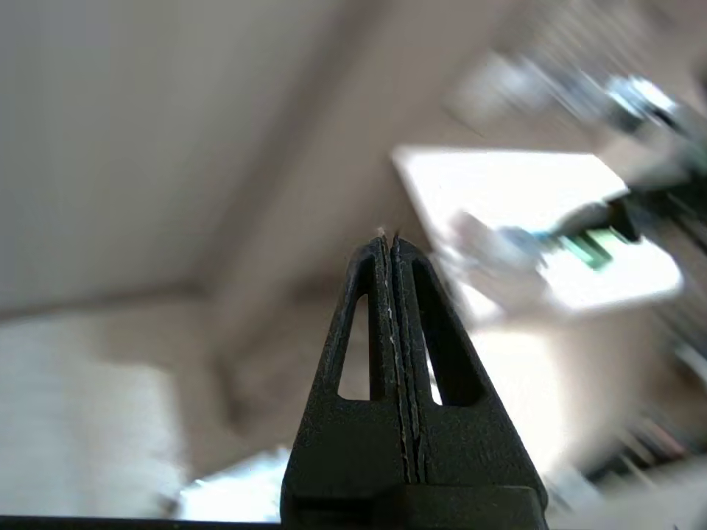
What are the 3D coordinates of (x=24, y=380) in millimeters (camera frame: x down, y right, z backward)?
(219, -626, -890)

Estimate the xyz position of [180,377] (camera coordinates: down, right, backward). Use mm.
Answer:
(245, -377, -1032)

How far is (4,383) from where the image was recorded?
0.874 metres

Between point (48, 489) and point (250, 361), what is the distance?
1.501ft

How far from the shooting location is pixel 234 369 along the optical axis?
110.2 cm

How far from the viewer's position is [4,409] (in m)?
0.855

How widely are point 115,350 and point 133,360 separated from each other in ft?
0.160

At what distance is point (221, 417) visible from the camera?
104.2cm

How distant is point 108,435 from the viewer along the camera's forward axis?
36.16 inches

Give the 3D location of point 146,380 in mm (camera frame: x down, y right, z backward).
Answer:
(244, -436, -992)

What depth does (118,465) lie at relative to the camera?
90.5 cm

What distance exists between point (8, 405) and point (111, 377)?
17.7 centimetres

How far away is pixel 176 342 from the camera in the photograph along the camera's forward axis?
42.35 inches

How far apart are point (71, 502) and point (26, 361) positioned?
27.9 centimetres

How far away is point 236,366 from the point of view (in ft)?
3.642

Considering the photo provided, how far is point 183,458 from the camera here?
968 millimetres
